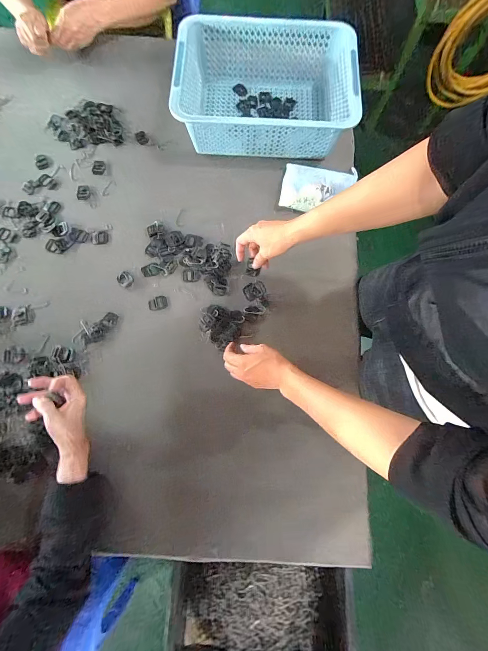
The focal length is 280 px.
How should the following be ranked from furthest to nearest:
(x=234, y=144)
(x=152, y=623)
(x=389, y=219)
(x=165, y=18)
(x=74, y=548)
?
(x=152, y=623)
(x=165, y=18)
(x=234, y=144)
(x=74, y=548)
(x=389, y=219)

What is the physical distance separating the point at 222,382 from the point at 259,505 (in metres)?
0.232

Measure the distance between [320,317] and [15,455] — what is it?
0.651m

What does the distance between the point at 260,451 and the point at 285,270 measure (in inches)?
14.92

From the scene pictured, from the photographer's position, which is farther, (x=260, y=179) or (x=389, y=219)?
(x=260, y=179)

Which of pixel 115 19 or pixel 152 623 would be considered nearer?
pixel 115 19

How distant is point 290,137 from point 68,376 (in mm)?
656

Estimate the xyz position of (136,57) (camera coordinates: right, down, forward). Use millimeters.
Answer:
(-277, -689, 717)

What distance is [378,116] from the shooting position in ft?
4.708

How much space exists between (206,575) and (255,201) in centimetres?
81.2

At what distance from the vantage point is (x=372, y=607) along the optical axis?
3.970 ft

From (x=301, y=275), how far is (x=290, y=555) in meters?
0.532

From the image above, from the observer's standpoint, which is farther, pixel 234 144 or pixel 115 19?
pixel 115 19

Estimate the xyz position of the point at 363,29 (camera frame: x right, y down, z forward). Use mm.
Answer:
(738, -1822, 1719)

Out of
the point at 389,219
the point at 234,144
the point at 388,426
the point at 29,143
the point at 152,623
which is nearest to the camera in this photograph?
the point at 388,426

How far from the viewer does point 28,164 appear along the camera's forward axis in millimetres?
687

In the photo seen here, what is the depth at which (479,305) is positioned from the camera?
231 mm

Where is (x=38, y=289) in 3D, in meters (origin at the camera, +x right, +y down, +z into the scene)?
(-0.439, -0.077, 0.596)

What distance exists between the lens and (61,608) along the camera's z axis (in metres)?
0.417

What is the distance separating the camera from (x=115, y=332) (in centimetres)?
56.8

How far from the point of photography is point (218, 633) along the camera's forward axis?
1.813ft

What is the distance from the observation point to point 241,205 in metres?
0.655

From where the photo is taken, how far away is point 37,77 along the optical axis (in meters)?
0.723
